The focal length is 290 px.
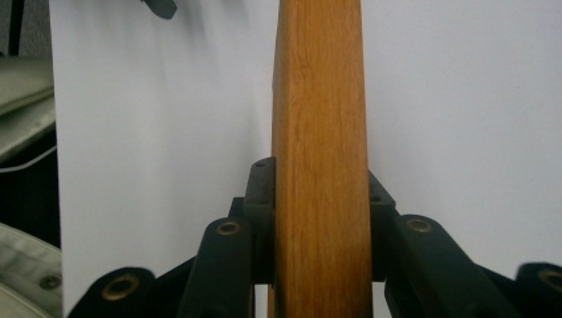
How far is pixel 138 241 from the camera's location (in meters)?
0.24

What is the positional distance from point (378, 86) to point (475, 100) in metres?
0.10

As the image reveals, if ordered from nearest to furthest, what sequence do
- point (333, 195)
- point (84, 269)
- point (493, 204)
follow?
point (333, 195), point (84, 269), point (493, 204)

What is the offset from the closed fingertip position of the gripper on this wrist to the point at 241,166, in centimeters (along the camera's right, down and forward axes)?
(-4.3, 0.0, 14.0)

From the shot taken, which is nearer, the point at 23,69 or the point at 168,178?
the point at 168,178

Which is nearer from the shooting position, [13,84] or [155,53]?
[155,53]

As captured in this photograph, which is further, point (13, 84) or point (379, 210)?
point (13, 84)

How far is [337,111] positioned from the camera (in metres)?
0.07

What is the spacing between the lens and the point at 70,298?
226 mm

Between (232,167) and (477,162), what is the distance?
0.23 meters

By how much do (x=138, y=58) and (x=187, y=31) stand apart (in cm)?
5.2

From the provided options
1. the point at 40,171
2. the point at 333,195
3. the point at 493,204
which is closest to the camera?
the point at 333,195

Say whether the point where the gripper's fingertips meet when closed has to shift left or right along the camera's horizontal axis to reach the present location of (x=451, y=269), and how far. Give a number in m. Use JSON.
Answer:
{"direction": "right", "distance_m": 0.025}

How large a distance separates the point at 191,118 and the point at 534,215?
0.32 meters

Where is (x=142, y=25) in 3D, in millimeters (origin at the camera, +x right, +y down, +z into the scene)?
(-128, -123, 266)

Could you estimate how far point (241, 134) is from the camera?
257mm

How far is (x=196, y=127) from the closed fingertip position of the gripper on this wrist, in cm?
16.8

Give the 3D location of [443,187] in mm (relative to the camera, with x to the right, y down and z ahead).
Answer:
(148, 26, 260)

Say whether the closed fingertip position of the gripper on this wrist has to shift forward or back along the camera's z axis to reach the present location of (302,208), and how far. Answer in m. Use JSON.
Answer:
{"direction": "back", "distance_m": 0.044}

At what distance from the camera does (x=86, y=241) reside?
0.23 metres

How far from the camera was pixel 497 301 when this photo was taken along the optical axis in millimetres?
49

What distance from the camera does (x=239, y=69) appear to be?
0.874 feet

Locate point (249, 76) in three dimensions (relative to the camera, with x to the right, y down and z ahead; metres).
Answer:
(-0.028, -0.076, 0.266)

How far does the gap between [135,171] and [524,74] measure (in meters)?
0.38

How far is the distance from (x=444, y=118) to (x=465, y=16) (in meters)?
0.11

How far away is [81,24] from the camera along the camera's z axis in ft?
0.86

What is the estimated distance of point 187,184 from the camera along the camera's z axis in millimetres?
247
